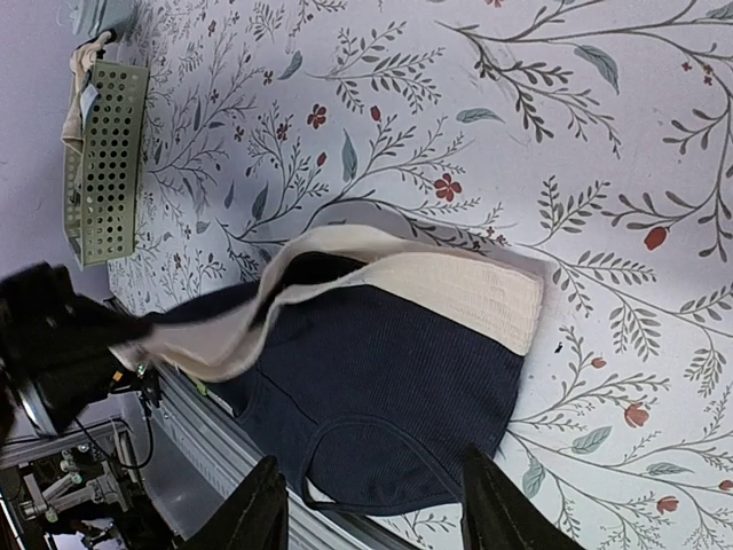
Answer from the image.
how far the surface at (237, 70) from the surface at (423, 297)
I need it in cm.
About 24.6 cm.
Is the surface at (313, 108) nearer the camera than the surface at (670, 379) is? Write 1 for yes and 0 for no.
0
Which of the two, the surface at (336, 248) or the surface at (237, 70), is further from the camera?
The farther one is the surface at (237, 70).
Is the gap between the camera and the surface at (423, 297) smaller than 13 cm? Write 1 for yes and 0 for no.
0
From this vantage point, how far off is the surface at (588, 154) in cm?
Looks like 14.3 cm.
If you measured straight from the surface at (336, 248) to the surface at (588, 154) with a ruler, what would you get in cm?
Approximately 14.2 cm.
